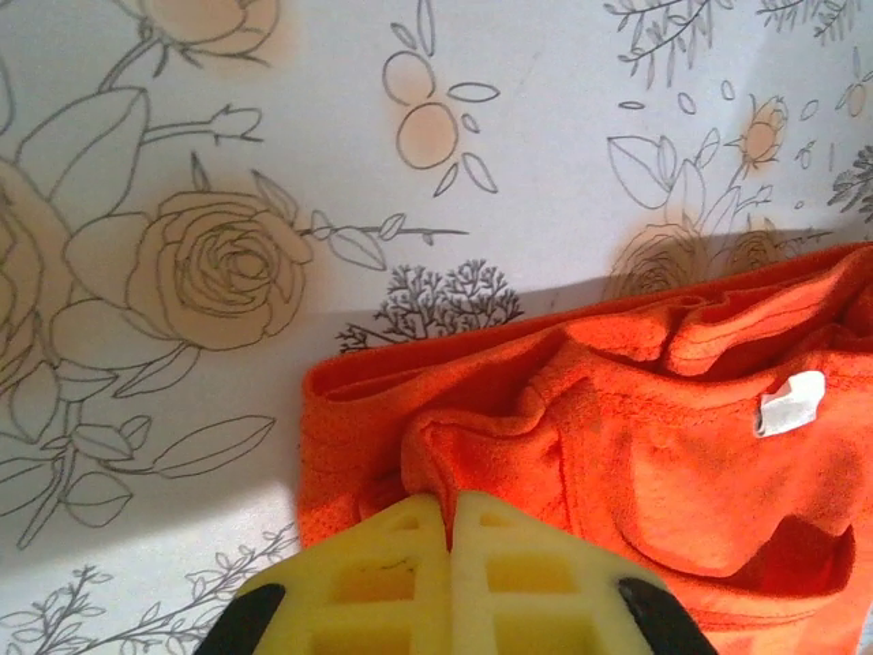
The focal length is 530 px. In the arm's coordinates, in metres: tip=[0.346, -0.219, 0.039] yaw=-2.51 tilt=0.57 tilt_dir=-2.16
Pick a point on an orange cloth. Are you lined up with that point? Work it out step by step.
Orange cloth: at (478, 450)
Where the gripper would land: (412, 484)
Gap right in the image: about 0.012 m
Gap up in the image: about 0.006 m
Image right, in the arm's axes = (cos(yaw), sin(yaw)) = (cos(-2.51), sin(-2.51)) = (-0.807, -0.590)
Image up, in the arm's axes = (-sin(yaw), cos(yaw)) = (0.590, -0.807)
Move = gap right * image right + gap up * image up = 0.012 * (-0.807, -0.590) + 0.006 * (0.590, -0.807) = (-0.006, -0.012) m
Target = tip + move = (0.346, -0.219) + (-0.006, -0.012) = (0.340, -0.231) m
Distance to move = sqrt((-0.006)^2 + (-0.012)^2) = 0.013 m
Lined up (within 0.02 m)? 0.013 < 0.02, so yes
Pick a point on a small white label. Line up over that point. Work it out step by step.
Small white label: at (791, 404)
Where the gripper would land: (412, 484)
Gap right in the image: about 0.110 m
Gap up in the image: about -0.004 m
Image right, in the arm's axes = (cos(yaw), sin(yaw)) = (cos(-2.51), sin(-2.51)) = (-0.807, -0.590)
Image up, in the arm's axes = (-sin(yaw), cos(yaw)) = (0.590, -0.807)
Move = gap right * image right + gap up * image up = 0.110 * (-0.807, -0.590) + (-0.004) * (0.590, -0.807) = (-0.091, -0.062) m
Target = tip + move = (0.346, -0.219) + (-0.091, -0.062) = (0.255, -0.281) m
Distance to move = sqrt((-0.091)^2 + (-0.062)^2) = 0.110 m
Already lined up (within 0.02 m)? 0.110 >= 0.02, so no
